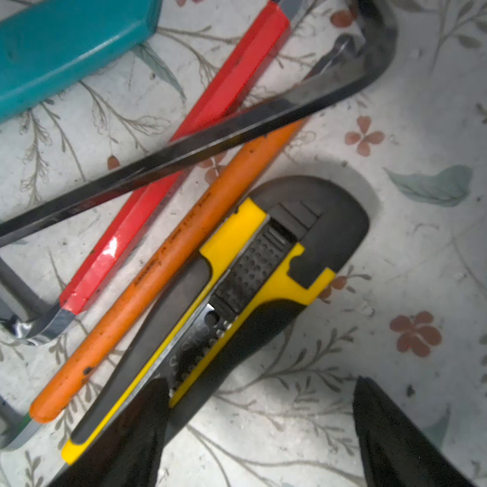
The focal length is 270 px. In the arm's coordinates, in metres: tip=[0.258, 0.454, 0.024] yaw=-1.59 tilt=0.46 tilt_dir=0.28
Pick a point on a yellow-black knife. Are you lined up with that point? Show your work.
Yellow-black knife: pixel (245, 274)
Spot straight below the gripper: (264, 374)
Offset right in the image ~ -0.004 m
Offset up in the image ~ 0.040 m
Image right, in the arm's axes = (cos(yaw), sin(yaw)) = (cos(-1.59), sin(-1.59)) = (-0.019, -1.000)
Image up, in the arm's axes = (-sin(yaw), cos(yaw)) = (1.000, -0.019)
Move = offset right * image right + offset up * image up = -0.004 * (-0.019, -1.000) + 0.040 * (1.000, -0.019) = (0.040, 0.003) m
Target = tip + move = (0.258, 0.454) + (0.040, 0.003) = (0.298, 0.457) m
Distance to move = sqrt(0.040**2 + 0.003**2) = 0.040 m
Lined up (within 0.02 m)? 0.040 >= 0.02, so no
